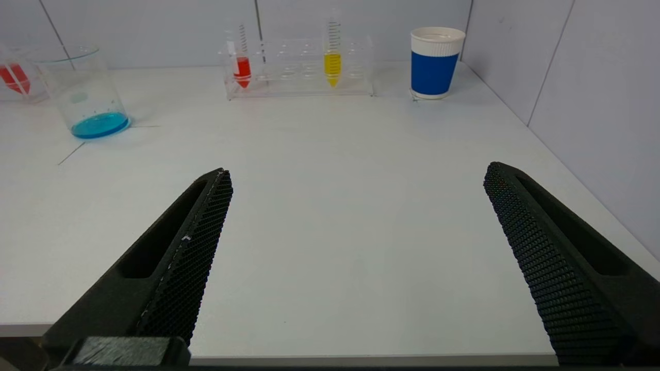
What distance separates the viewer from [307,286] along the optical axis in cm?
25.8

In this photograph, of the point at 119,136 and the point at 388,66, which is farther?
the point at 388,66

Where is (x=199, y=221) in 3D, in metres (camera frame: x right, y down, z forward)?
(-0.038, 0.009, 0.096)

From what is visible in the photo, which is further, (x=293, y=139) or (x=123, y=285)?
(x=293, y=139)

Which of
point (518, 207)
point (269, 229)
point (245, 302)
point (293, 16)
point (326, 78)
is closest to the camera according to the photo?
point (518, 207)

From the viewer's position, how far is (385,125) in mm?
459

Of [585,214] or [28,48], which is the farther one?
[28,48]

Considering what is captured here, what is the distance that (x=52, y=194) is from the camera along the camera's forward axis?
36.0cm

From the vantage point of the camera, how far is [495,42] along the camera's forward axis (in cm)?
53.3

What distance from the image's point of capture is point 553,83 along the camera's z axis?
39.4 centimetres

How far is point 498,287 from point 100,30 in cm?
79.8

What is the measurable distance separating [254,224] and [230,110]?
26.4 centimetres

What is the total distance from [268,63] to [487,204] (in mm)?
515

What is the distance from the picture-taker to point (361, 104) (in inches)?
20.30

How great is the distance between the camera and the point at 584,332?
0.075 m

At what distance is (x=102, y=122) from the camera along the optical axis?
45.1 centimetres

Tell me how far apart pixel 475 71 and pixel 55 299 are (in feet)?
2.195

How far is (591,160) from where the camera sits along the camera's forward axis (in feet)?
1.112

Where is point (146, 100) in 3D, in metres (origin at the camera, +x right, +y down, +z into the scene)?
(-0.310, -0.149, 0.555)

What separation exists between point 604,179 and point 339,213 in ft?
0.850

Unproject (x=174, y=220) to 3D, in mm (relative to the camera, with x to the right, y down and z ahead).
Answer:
(-46, 9, 97)

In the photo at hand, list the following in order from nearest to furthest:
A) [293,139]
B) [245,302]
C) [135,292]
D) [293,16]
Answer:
[135,292] → [245,302] → [293,139] → [293,16]

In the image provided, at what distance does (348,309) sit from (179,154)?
0.297 m
